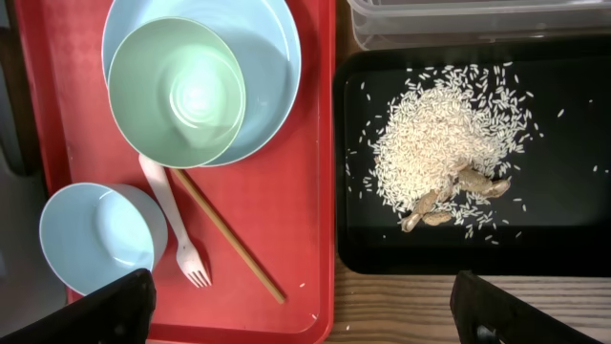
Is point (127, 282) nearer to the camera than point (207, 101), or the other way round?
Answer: point (127, 282)
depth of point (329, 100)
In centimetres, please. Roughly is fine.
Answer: 28 cm
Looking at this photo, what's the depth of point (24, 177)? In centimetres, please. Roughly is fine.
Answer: 33 cm
